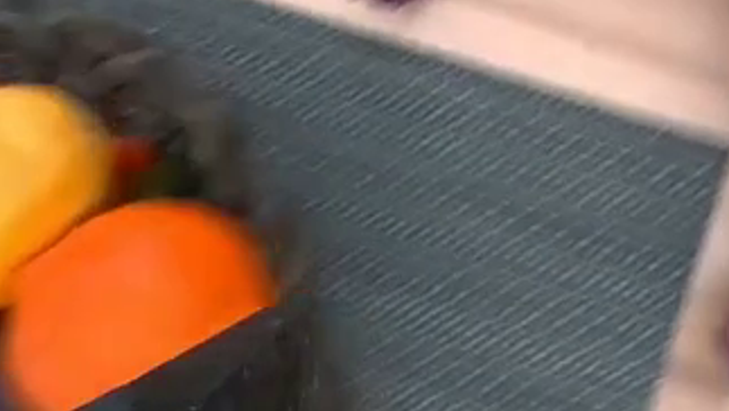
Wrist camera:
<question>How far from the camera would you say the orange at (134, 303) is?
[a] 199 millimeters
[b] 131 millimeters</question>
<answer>a</answer>
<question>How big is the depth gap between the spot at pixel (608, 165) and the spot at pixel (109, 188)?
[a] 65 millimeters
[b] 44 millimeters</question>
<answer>a</answer>
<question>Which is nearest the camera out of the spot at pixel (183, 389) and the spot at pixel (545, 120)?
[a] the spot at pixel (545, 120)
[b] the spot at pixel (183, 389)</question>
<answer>b</answer>
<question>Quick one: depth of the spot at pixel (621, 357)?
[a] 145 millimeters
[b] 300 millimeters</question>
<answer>b</answer>
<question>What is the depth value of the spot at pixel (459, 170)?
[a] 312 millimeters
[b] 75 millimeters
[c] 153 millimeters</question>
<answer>a</answer>
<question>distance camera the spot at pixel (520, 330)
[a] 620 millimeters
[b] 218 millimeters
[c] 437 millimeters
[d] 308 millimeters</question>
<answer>d</answer>
